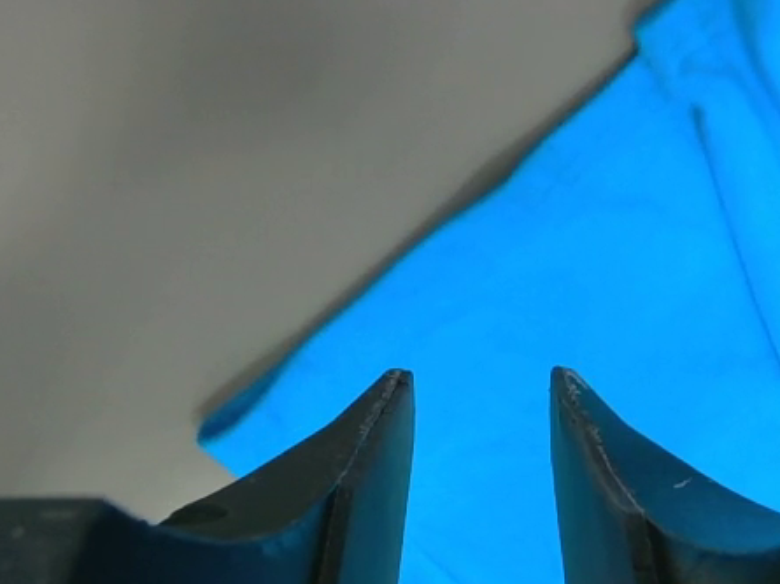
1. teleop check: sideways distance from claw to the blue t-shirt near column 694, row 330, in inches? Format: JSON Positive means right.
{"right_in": 4}
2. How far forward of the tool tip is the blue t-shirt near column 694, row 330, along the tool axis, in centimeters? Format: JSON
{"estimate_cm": 9}
